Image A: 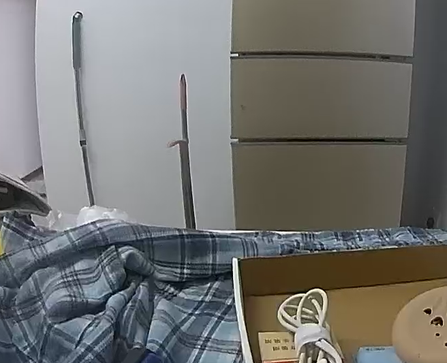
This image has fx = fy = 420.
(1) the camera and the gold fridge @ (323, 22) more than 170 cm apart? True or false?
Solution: false
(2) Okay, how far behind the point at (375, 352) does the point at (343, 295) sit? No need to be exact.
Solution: 11 cm
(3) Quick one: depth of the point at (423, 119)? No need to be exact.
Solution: 156 cm
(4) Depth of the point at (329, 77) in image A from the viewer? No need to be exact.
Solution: 113 cm
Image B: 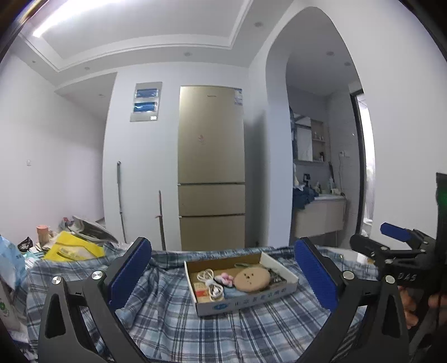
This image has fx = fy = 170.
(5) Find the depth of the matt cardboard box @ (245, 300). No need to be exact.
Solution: 29 cm
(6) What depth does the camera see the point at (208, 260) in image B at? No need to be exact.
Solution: 45 cm
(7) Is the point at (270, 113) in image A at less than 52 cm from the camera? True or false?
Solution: false
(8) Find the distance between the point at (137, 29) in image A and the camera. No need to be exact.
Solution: 163 cm
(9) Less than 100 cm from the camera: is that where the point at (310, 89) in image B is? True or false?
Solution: false
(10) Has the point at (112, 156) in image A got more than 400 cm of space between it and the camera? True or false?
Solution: false
